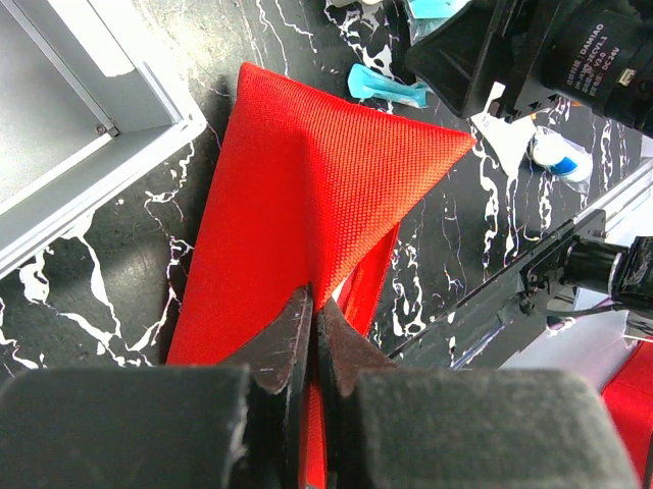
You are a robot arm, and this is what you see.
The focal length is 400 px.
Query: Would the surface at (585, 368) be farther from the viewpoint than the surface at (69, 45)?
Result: Yes.
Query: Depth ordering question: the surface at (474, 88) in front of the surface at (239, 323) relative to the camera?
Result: No.
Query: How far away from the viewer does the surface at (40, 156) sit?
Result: The camera is 7.3 inches from the surface at (40, 156).
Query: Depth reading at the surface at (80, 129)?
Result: Somewhere near 7.6 inches.
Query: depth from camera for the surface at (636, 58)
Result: Depth: 7.0 inches.
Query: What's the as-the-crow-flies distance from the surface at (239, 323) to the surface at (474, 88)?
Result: Around 7.4 inches, point to point.
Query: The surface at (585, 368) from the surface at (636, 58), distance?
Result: They're about 24.7 inches apart.
